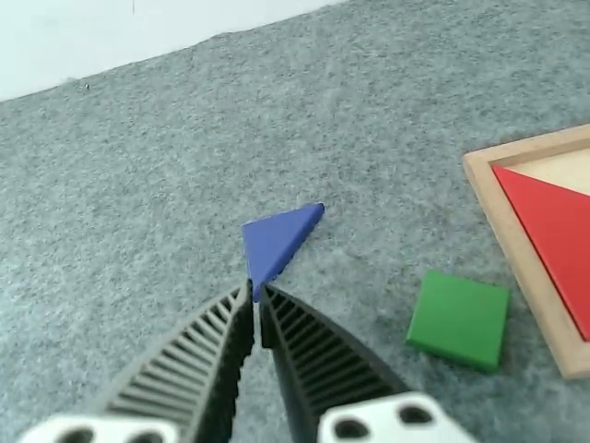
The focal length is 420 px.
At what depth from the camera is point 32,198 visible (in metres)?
0.288

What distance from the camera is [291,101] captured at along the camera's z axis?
28.8 cm

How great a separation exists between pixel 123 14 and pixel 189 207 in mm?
205

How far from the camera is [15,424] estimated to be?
0.198m

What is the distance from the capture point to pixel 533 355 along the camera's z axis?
0.559 feet

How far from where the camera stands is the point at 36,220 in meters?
0.274

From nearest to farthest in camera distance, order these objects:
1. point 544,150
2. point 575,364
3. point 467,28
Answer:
1. point 575,364
2. point 544,150
3. point 467,28

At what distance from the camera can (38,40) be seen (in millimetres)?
364

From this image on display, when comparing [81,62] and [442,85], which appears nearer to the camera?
[442,85]

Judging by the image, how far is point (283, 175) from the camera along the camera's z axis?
258 millimetres

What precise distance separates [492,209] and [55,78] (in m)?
0.382

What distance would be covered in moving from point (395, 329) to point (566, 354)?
0.065m

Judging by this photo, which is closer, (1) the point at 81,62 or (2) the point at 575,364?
(2) the point at 575,364

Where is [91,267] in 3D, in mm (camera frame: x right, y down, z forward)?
(-112, 27, 241)

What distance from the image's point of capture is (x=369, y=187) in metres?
0.242

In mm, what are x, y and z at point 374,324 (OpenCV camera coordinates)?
(40, 48, 195)

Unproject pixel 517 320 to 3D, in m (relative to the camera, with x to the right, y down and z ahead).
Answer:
(0.098, 0.043, 0.180)

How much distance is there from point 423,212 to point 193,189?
13.7 cm

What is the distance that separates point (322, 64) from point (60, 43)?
0.772 feet

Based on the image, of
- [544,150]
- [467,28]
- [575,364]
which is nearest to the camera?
[575,364]

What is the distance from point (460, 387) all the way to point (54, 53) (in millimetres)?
403

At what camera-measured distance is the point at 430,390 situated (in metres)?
0.176
